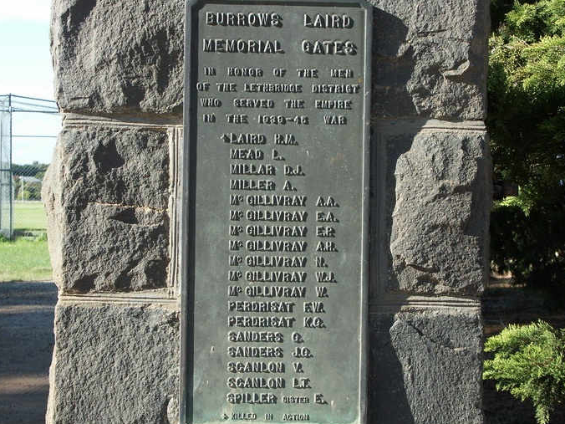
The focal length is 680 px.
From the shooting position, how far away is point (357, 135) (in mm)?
2562

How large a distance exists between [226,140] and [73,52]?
2.19ft

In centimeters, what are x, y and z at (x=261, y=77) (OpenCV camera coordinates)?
(-8, -51, 256)

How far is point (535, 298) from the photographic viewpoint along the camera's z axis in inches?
352

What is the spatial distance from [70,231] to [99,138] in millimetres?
368

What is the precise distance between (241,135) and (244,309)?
2.15 feet

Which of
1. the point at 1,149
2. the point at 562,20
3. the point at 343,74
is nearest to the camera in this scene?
the point at 343,74

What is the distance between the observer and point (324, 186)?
8.42 feet

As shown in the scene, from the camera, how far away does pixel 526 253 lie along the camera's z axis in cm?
595

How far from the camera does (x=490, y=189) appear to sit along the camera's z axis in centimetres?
269

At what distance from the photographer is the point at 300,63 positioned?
2.56 meters

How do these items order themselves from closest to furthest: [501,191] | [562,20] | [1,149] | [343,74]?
1. [343,74]
2. [562,20]
3. [501,191]
4. [1,149]

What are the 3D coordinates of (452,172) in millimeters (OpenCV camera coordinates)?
(647, -149, 2593)

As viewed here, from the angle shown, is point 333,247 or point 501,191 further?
point 501,191

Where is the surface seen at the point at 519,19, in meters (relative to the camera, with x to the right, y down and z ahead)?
(1.69, -1.37, 4.85)

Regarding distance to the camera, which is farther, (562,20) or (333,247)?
(562,20)

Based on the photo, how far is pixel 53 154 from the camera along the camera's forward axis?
107 inches

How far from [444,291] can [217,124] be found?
1076mm

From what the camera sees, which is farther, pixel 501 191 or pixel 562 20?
pixel 501 191

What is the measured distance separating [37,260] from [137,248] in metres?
9.97

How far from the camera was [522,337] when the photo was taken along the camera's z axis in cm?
342

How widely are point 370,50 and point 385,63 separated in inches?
3.5

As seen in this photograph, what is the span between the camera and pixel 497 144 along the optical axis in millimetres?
3763
